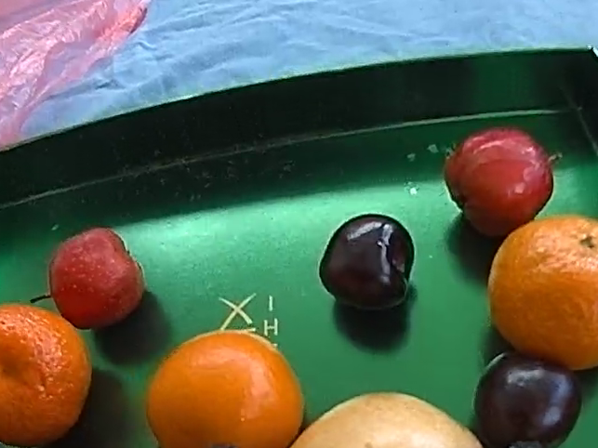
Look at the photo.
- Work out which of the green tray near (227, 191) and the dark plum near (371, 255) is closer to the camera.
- the dark plum
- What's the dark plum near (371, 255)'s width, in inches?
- around 1.0in
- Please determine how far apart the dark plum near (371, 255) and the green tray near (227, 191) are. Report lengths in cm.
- around 8.3cm
